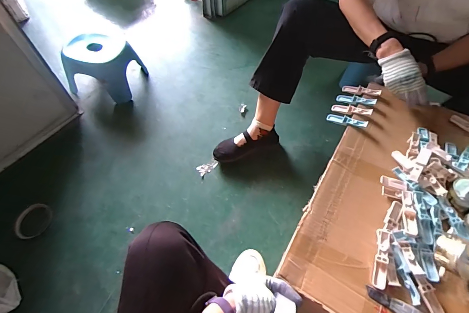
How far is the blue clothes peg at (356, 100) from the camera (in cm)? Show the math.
Edges: (336, 98), (376, 103)
Real size ≈ 10.8 cm
Size in pixels = sqrt((376 - 336)^2 + (103 - 98)^2) = 40 px
Focal length ≈ 290 px
Distance from the camera = focal length * real size / size in pixels = 290 * 10.8 / 40 = 78.3 cm
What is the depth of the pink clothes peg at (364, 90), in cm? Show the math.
Edges: (341, 89), (381, 92)
Real size ≈ 11.1 cm
Size in pixels = sqrt((381 - 341)^2 + (92 - 89)^2) = 40 px
Distance from the camera = focal length * real size / size in pixels = 290 * 11.1 / 40 = 80.5 cm
